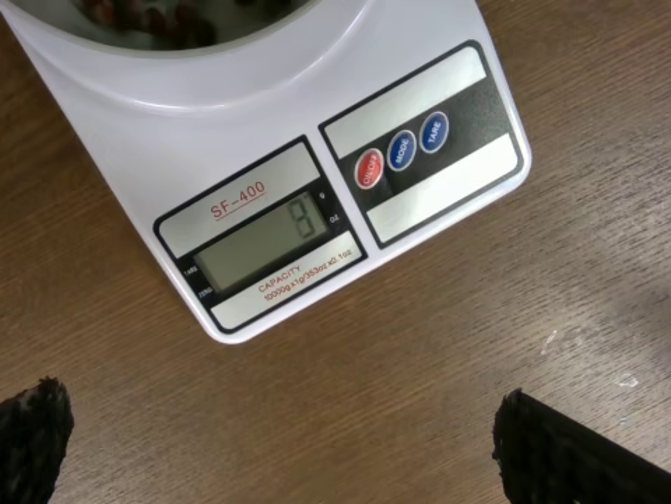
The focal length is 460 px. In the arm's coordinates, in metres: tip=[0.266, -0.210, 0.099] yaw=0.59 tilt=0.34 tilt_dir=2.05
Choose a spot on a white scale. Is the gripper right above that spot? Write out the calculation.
White scale: pixel (298, 146)
Where the gripper would land: (280, 308)
Error right in the image ≈ 0.007 m
Error up in the image ≈ 0.064 m
Image right, in the arm's axes = (cos(yaw), sin(yaw)) = (cos(0.59), sin(0.59)) = (0.831, 0.556)
Image up, in the arm's axes = (-sin(yaw), cos(yaw)) = (-0.556, 0.831)
Move = error right × image right + error up × image up = 0.007 × (0.831, 0.556) + 0.064 × (-0.556, 0.831) = (-0.030, 0.057) m
Target = tip + move = (0.266, -0.210) + (-0.030, 0.057) = (0.236, -0.153) m
Distance to move = √((-0.030)² + 0.057²) = 0.064 m
Lined up (within 0.02 m)? 0.064 ≥ 0.02, so no
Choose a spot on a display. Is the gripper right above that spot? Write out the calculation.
Display: pixel (292, 224)
Where the gripper would land: (280, 308)
Error right in the image ≈ 0.005 m
Error up in the image ≈ 0.034 m
Image right, in the arm's axes = (cos(yaw), sin(yaw)) = (cos(0.59), sin(0.59)) = (0.831, 0.556)
Image up, in the arm's axes = (-sin(yaw), cos(yaw)) = (-0.556, 0.831)
Move = error right × image right + error up × image up = 0.005 × (0.831, 0.556) + 0.034 × (-0.556, 0.831) = (-0.015, 0.031) m
Target = tip + move = (0.266, -0.210) + (-0.015, 0.031) = (0.251, -0.179) m
Distance to move = √((-0.015)² + 0.031²) = 0.034 m
Lined up (within 0.02 m)? 0.034 ≥ 0.02, so no
